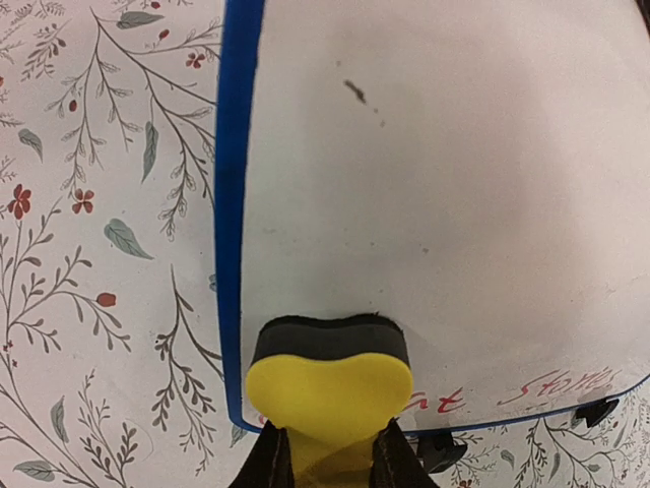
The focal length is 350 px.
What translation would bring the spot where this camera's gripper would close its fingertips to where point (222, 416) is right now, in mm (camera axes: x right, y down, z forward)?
(-54, 36, 62)

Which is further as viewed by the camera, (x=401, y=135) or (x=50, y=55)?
(x=50, y=55)

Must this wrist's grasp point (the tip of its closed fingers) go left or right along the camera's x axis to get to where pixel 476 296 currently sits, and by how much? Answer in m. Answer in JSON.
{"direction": "right", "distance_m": 0.038}

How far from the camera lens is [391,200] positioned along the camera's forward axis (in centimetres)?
6.4

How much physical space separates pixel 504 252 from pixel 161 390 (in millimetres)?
163

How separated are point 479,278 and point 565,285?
0.033 metres

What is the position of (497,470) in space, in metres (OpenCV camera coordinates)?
(0.118, 0.158, 0.184)

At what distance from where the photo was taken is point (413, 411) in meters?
0.134

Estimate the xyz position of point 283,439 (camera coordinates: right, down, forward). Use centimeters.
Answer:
(-1.1, 5.0, 7.8)

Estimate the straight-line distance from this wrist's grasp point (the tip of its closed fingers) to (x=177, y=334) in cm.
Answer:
9.8

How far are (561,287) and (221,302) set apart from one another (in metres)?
0.094

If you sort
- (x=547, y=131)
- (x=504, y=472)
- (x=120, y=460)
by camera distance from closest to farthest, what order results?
(x=547, y=131), (x=120, y=460), (x=504, y=472)

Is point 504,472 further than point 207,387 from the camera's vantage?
Yes

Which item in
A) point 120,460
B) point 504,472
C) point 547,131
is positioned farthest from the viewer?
point 504,472

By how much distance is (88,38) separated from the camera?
0.532ft

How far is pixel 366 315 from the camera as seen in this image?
0.280ft

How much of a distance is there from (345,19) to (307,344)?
0.064m

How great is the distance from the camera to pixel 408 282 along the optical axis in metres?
0.079

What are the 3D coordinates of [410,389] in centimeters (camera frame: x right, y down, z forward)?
(1.9, 3.3, 7.2)

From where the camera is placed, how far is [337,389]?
0.072m

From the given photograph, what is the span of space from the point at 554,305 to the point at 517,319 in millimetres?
13

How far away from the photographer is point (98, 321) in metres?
0.147

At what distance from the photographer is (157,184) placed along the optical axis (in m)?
0.164

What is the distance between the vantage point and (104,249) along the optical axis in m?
0.153

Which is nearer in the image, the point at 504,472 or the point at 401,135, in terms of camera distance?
the point at 401,135

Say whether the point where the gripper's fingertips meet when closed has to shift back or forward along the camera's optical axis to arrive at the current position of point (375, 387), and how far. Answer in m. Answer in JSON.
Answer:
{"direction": "back", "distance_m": 0.022}

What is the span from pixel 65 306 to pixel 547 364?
23.2 centimetres
